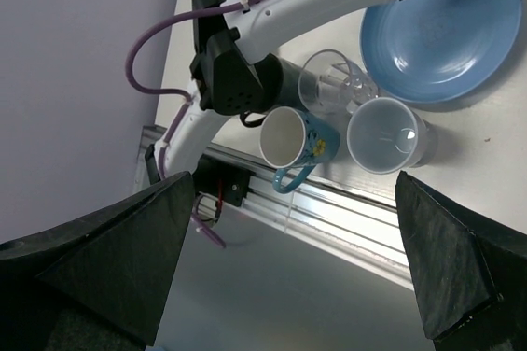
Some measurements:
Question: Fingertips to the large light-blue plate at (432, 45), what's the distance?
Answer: The large light-blue plate at (432, 45) is 39 cm away.

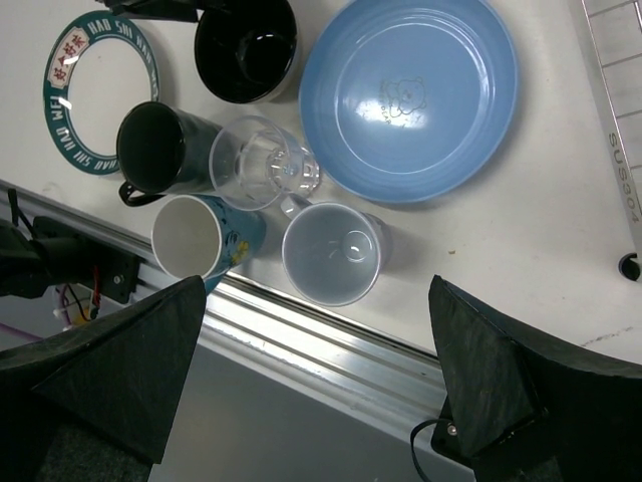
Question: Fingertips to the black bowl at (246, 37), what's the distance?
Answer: The black bowl at (246, 37) is 36 cm away.

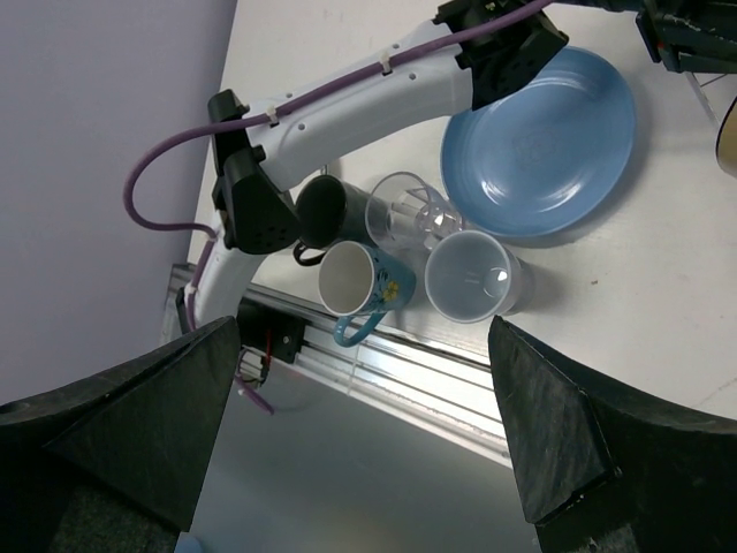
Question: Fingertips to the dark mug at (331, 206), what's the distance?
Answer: The dark mug at (331, 206) is 45 cm away.

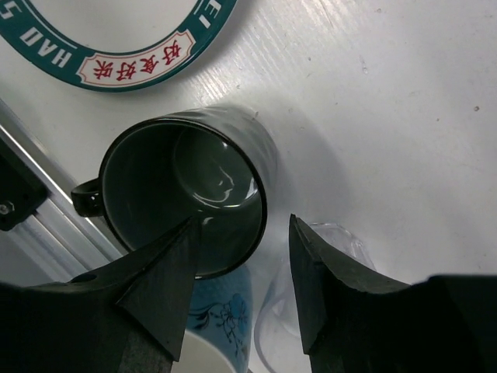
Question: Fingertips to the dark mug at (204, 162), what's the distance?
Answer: The dark mug at (204, 162) is 10 cm away.

